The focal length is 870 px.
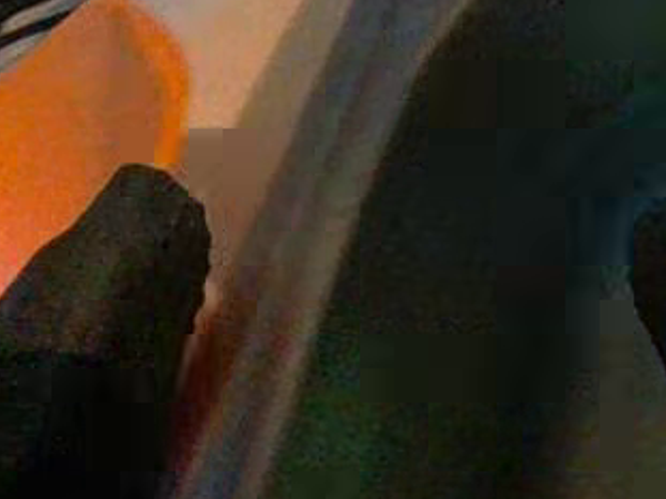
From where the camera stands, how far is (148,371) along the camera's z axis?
0.270 ft

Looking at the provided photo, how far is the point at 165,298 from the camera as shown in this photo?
8.8cm

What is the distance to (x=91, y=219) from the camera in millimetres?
89

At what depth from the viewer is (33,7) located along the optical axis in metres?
0.491

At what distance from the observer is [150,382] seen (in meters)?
0.083

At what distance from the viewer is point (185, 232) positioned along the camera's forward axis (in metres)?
0.096

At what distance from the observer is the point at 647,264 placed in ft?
0.325

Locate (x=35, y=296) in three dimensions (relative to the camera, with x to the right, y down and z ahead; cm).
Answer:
(-2.6, 0.4, 7.6)

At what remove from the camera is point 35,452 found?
0.063 meters

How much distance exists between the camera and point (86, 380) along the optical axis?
0.069m
